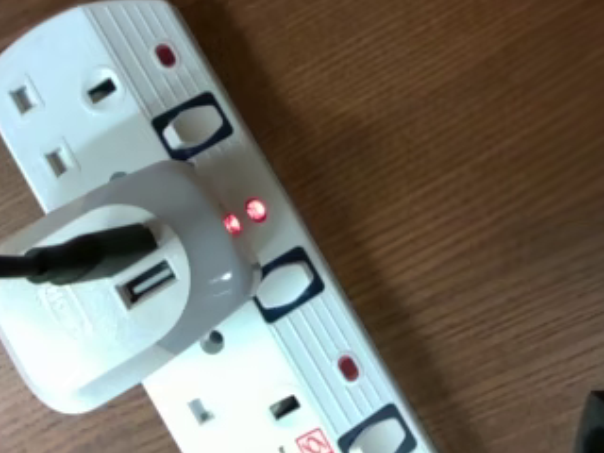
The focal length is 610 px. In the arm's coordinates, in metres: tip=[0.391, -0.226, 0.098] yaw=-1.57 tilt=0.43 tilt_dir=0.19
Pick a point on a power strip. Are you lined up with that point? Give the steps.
Power strip: pixel (278, 401)
Going straight down, the gripper lands at: (308, 312)
Error right in the image ≈ -0.009 m
Error up in the image ≈ -0.025 m
Image right, in the arm's axes = (cos(yaw), sin(yaw)) = (cos(-1.57), sin(-1.57)) = (0.001, -1.000)
Image up, in the arm's axes = (-sin(yaw), cos(yaw)) = (1.000, 0.001)
Move = error right × image right + error up × image up = -0.009 × (0.001, -1.000) + (-0.025) × (1.000, 0.001) = (-0.025, 0.009) m
New position = tip + move = (0.391, -0.226) + (-0.025, 0.009) = (0.366, -0.217) m
Distance to move = √((-0.025)² + 0.009²) = 0.027 m
Lined up (within 0.02 m)? 0.027 ≥ 0.02, so no
